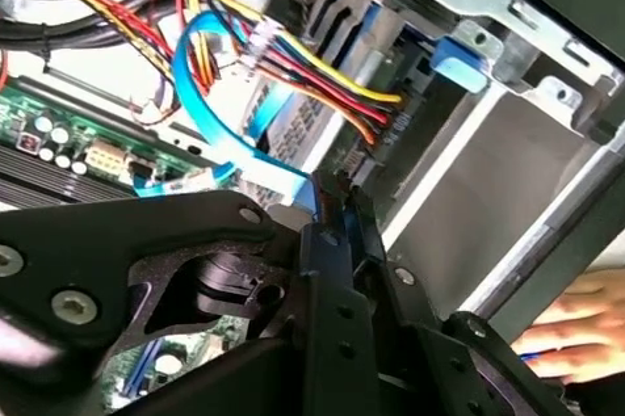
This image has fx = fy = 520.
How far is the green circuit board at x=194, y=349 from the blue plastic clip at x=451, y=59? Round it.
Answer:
13 inches
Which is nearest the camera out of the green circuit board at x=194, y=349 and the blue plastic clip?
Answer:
the blue plastic clip
